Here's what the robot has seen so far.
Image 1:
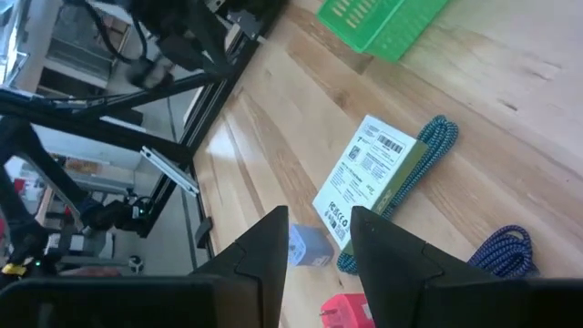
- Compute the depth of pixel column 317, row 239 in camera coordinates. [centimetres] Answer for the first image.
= 31.1
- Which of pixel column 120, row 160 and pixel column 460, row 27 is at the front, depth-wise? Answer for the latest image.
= pixel column 460, row 27
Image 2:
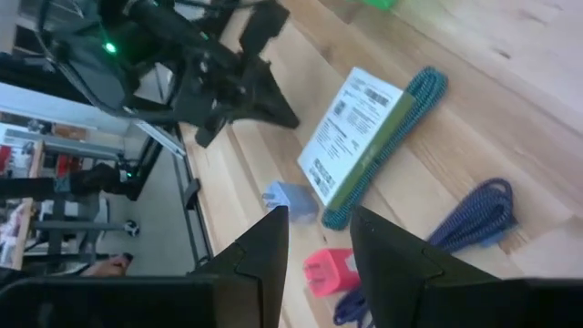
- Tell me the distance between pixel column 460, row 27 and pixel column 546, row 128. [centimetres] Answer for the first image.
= 12.3
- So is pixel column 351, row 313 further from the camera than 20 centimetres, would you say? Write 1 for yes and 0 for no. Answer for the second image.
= 1
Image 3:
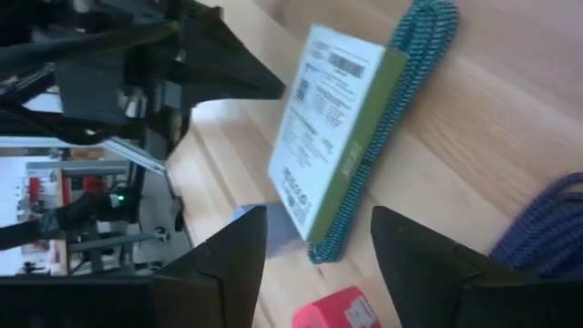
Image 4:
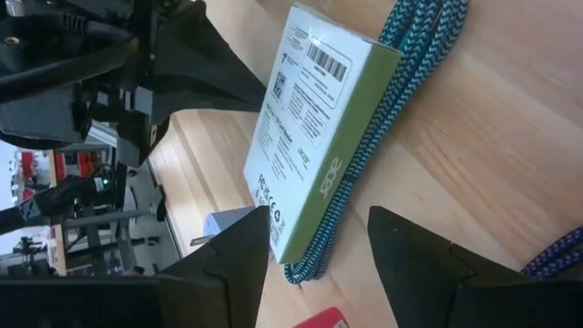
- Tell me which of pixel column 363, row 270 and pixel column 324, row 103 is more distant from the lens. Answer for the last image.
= pixel column 363, row 270
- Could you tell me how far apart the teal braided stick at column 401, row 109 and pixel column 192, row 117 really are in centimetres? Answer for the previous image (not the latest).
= 32.9
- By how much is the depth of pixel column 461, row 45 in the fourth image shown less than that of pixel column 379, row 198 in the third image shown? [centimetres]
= 6.6
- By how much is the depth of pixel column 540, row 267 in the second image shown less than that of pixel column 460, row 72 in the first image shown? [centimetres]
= 8.4
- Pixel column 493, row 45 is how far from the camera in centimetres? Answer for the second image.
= 21.7
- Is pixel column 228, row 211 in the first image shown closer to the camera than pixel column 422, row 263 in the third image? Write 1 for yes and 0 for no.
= 0
